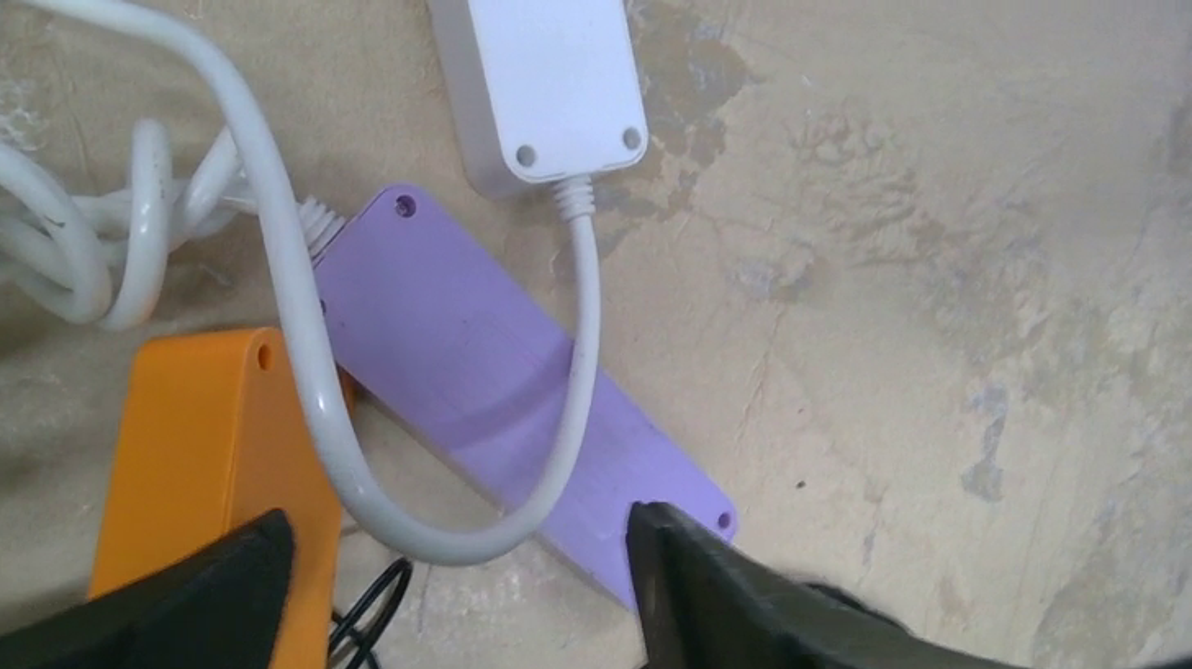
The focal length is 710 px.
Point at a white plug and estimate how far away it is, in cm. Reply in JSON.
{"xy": [539, 66], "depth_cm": 19.6}
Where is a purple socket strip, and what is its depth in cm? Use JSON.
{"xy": [447, 342], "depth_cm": 19.0}
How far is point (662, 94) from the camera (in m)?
0.250
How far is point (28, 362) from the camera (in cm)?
17.8
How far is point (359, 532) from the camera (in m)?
0.216
